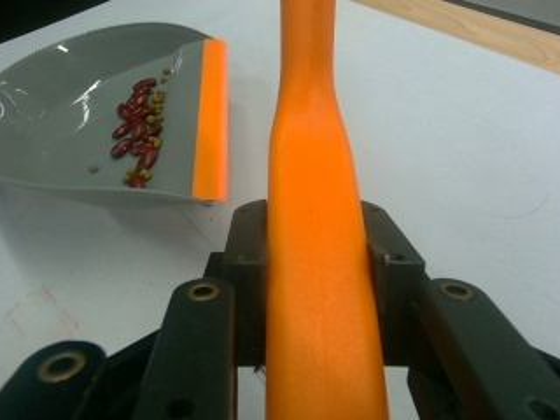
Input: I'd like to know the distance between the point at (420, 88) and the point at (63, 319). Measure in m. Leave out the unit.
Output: 0.305
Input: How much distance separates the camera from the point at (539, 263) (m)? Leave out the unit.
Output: 0.209
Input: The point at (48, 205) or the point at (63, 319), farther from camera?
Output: point at (48, 205)
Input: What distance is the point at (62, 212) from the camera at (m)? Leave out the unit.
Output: 0.259
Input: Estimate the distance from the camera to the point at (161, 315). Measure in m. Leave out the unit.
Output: 0.207
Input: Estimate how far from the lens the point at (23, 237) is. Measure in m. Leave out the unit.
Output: 0.249
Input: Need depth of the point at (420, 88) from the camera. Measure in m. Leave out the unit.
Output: 0.314
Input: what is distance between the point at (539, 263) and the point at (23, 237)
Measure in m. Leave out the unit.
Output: 0.316
